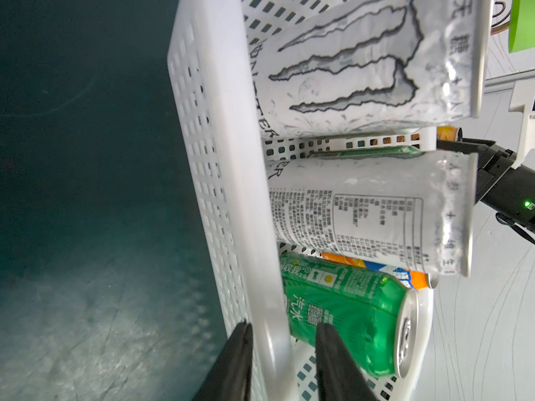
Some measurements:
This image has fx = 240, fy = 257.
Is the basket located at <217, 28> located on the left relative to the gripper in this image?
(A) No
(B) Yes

(B) Yes

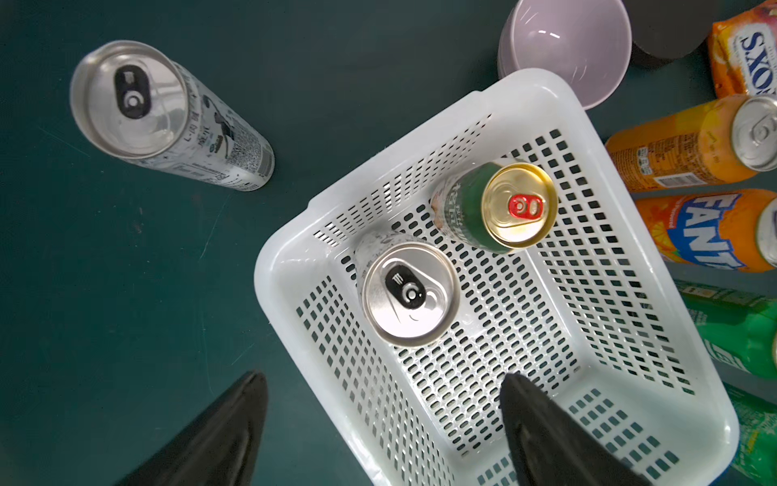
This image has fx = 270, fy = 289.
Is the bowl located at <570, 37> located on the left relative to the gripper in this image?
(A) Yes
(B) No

(B) No

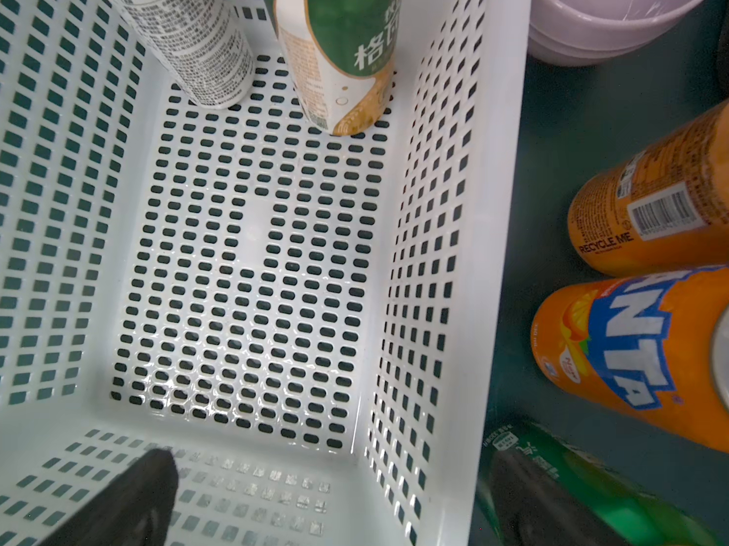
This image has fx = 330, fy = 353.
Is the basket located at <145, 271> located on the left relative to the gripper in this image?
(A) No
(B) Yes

(B) Yes

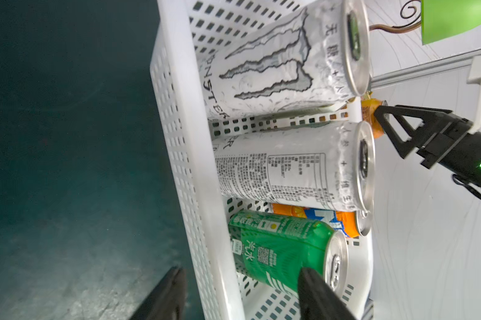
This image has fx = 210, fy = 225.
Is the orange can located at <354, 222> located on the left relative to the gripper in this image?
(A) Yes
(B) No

(B) No

